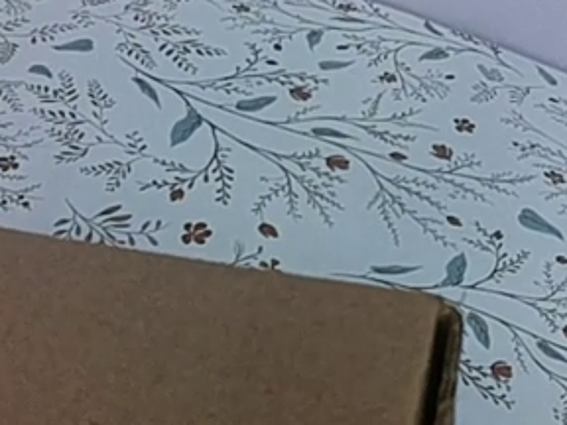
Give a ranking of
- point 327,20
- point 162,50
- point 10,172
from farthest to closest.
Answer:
point 327,20 → point 162,50 → point 10,172

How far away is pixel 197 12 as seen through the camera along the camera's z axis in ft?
1.743

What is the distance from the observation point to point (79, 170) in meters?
0.386

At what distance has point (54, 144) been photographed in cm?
39.9

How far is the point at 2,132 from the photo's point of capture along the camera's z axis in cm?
40.1

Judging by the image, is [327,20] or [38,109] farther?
[327,20]

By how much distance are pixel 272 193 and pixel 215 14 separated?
0.214m

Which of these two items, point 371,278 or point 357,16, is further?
point 357,16

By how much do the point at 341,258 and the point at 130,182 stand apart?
129mm

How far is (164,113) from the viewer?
0.431 meters

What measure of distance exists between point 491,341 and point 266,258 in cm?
12.4

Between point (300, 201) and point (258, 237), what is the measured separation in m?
0.037

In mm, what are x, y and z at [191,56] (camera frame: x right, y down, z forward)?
(-69, -114, 482)

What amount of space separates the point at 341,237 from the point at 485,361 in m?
0.105

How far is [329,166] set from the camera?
412 millimetres

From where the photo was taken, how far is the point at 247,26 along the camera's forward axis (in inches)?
20.62

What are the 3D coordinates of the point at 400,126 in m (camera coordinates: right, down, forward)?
(0.079, -0.058, 0.450)

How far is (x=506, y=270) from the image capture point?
1.192 feet

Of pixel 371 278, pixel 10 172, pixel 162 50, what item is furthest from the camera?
pixel 162 50

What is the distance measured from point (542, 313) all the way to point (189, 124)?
243mm

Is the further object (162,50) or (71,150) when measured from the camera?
(162,50)

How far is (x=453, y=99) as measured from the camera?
19.04 inches

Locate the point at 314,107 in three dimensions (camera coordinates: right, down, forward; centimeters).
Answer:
(2.0, -7.1, 45.4)
